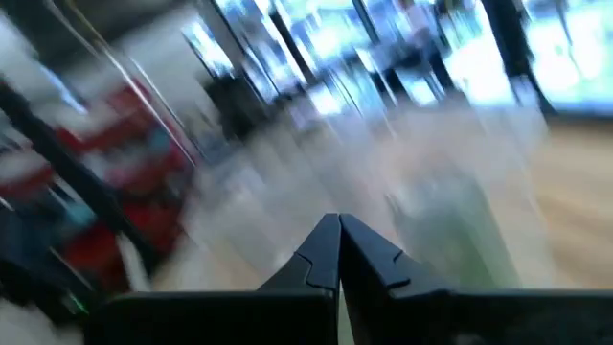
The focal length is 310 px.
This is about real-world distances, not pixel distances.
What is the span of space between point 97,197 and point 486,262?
0.752m

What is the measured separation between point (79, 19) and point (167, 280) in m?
2.213

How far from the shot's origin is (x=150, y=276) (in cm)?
71.8

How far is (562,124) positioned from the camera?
417 mm

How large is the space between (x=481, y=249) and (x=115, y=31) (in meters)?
2.599

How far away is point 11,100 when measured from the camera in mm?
617

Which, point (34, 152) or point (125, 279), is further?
point (125, 279)

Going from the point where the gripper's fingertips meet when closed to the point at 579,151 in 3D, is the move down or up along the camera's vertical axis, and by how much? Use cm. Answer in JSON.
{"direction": "up", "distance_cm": 4.4}

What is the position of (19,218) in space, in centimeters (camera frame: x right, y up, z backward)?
(-69.3, -10.7, -72.8)

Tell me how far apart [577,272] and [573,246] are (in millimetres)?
30

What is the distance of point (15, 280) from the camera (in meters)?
0.706

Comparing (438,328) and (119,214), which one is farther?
(119,214)

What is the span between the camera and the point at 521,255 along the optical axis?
0.285 meters

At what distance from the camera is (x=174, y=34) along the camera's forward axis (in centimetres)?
214.0

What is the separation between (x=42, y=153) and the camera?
0.635m

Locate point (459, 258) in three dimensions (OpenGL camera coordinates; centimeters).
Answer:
(8.9, -5.1, -18.8)

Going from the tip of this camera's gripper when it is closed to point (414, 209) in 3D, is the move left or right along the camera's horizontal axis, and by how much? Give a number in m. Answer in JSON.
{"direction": "right", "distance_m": 0.062}

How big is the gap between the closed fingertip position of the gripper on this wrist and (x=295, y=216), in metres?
0.232

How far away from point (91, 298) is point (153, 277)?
206 mm

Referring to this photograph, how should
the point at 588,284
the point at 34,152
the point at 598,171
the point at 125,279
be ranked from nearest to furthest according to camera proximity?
the point at 588,284
the point at 598,171
the point at 34,152
the point at 125,279

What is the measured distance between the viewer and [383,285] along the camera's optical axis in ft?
0.199

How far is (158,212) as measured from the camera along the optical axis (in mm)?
778

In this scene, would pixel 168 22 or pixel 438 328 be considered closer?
pixel 438 328

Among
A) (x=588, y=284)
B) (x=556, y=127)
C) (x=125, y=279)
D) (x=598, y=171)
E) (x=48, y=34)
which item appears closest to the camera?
(x=588, y=284)

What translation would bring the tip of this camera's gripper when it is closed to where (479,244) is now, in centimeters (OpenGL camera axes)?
(9.2, -2.5, -8.0)

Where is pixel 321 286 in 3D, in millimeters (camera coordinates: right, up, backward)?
(2, -21, -59)

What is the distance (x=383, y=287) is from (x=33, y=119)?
82.6 centimetres
